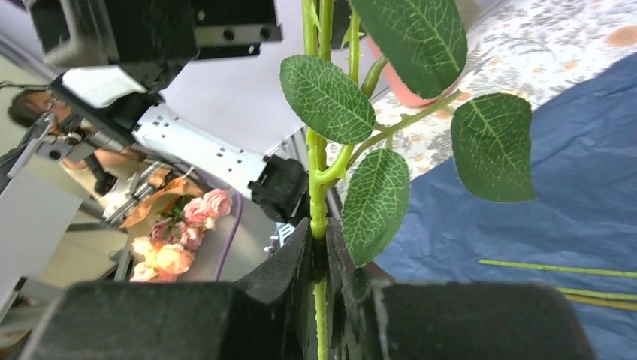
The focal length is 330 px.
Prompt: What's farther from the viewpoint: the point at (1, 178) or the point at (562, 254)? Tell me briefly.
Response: It's the point at (1, 178).

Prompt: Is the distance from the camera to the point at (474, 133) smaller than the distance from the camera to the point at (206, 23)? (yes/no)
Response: Yes.

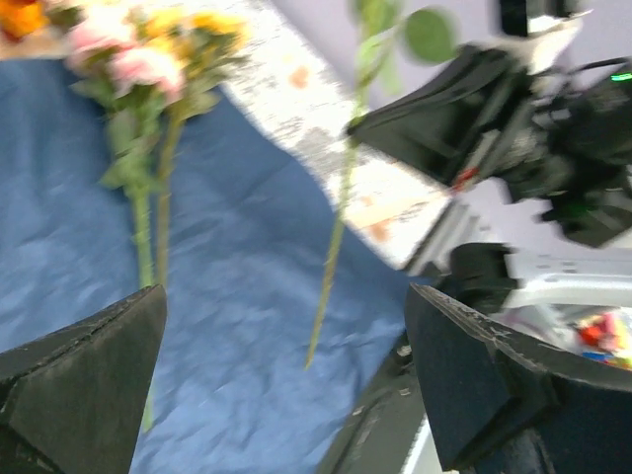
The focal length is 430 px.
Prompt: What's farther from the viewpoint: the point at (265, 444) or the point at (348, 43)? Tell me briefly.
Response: It's the point at (348, 43).

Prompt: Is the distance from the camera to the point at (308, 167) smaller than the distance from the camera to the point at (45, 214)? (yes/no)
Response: No.

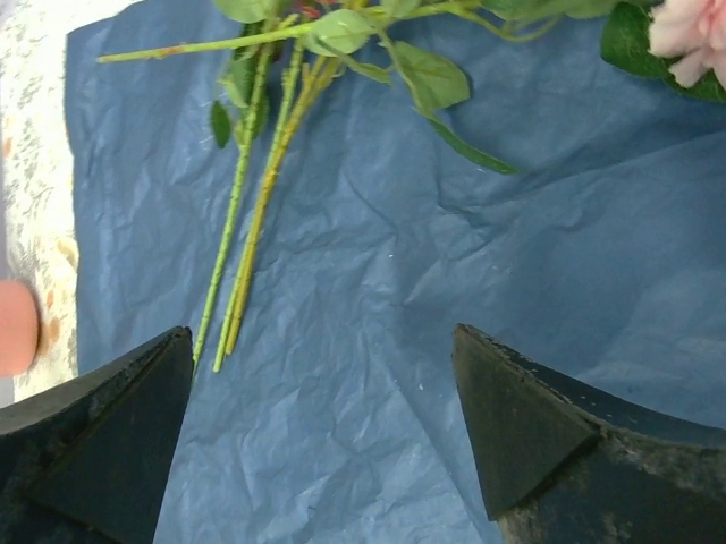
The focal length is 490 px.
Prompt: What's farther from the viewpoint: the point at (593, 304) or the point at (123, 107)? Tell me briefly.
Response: It's the point at (123, 107).

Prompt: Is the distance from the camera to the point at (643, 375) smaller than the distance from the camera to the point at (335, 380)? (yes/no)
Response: Yes.

